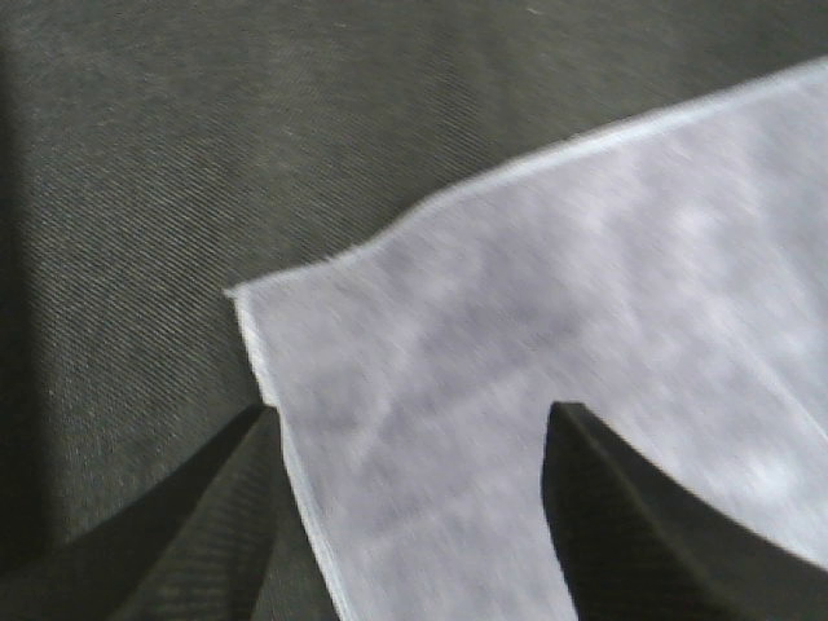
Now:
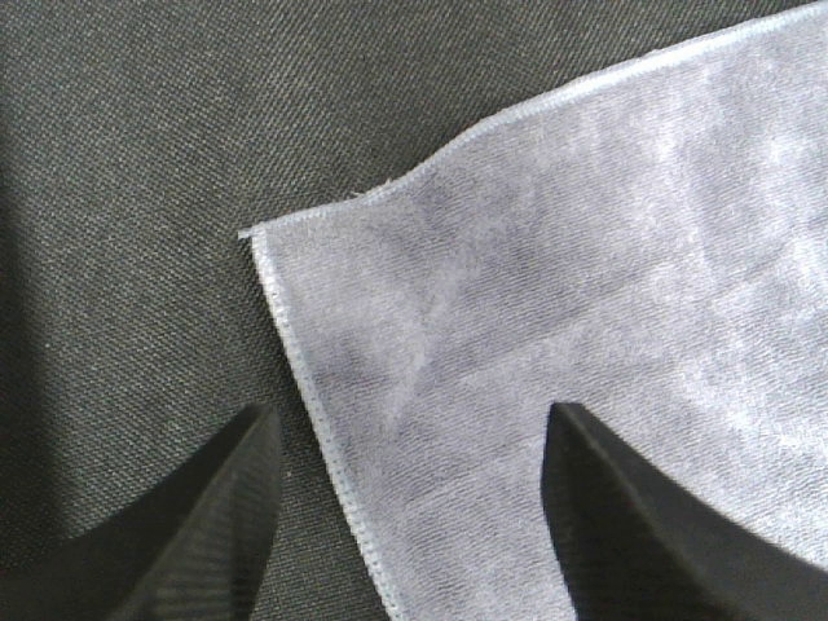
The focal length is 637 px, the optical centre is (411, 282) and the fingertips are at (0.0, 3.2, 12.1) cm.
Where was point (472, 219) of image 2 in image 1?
[430, 281]
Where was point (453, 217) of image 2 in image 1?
[413, 279]
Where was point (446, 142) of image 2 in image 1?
[407, 215]
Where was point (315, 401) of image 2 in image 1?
[288, 445]
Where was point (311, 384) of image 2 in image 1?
[285, 429]
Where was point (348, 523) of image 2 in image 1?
[317, 561]
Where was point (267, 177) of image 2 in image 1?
[252, 245]
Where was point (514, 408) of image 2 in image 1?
[469, 451]
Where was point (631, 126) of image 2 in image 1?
[565, 202]
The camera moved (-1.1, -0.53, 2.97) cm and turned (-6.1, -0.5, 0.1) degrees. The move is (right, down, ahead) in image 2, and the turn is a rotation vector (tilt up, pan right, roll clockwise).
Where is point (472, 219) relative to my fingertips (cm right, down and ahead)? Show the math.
Same point in image 1: (430, 281)
Lens distortion: small
Corrected for the turn = (430, 281) rotated by (6.1, 0.5, -0.1) degrees = (436, 213)
Parallax in x = 436 - 472 = -36 px
Pixels from centre = 436 - 411 = 25 px
Depth = (focal length × move right - pixels from centre × move ahead) / parallax = (637 × (-1.1) - 25 × 2.97) / (-36) = (-700.7 - 74.25) / (-36) = -774.95 / (-36) = 21.5 cm
Right of the camera = (x - centre x) × depth / focal length = (472 - 411) × 21.5 / 637 = 2.1 cm
Down from the camera = (y - centre y) × depth / focal length = (219 - 282) × 21.5 / 637 = -2.1 cm
From the fingertips = (right, down, depth) - fingertips = (2.1, -2.1, 21.5) - (0.0, 3.2, 12.1) = (2.1, -5.3, 9.4) cm
Between the fingers? no
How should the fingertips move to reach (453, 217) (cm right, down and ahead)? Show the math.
Same point in image 1: (413, 279)
Lens distortion: small
Corrected for the turn = (413, 279) rotated by (6.1, 0.5, -0.1) degrees = (419, 211)
Parallax in x = 419 - 453 = -34 px
Pixels from centre = 419 - 411 = 8 px
Depth = (focal length × move right - pixels from centre × move ahead) / parallax = (637 × (-1.1) - 8 × 2.97) / (-34) = (-700.7 - 23.76) / (-34) = -724.46 / (-34) = 21.3 cm
Right of the camera = (x - centre x) × depth / focal length = (453 - 411) × 21.3 / 637 = 1.4 cm
Down from the camera = (y - centre y) × depth / focal length = (217 - 282) × 21.3 / 637 = -2.2 cm
From the fingertips = (right, down, depth) - fingertips = (1.4, -2.2, 21.3) - (0.0, 3.2, 12.1) = (1.4, -5.4, 9.2) cm
Between the fingers? no
